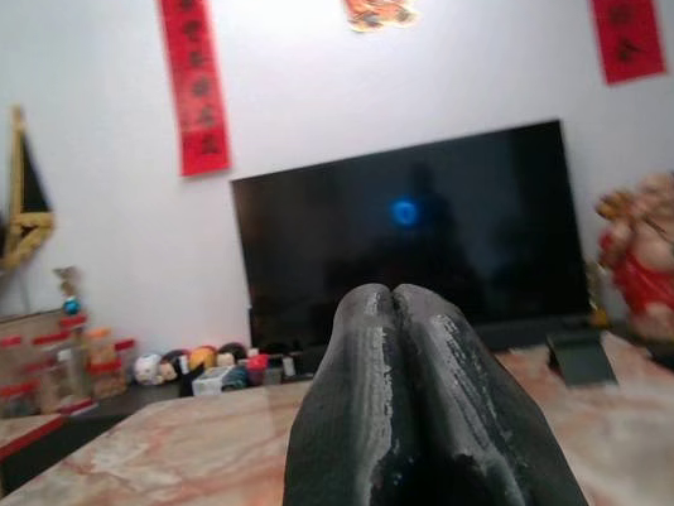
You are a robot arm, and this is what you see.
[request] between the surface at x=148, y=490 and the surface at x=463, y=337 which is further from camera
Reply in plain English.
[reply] Measured from the camera, the farther of the surface at x=148, y=490 and the surface at x=463, y=337 is the surface at x=148, y=490.
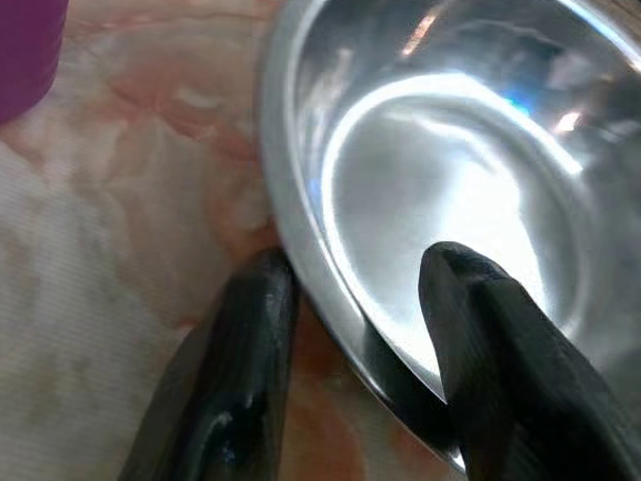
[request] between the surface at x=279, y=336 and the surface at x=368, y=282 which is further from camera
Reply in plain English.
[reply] Measured from the camera, the farther of the surface at x=279, y=336 and the surface at x=368, y=282 is the surface at x=368, y=282.
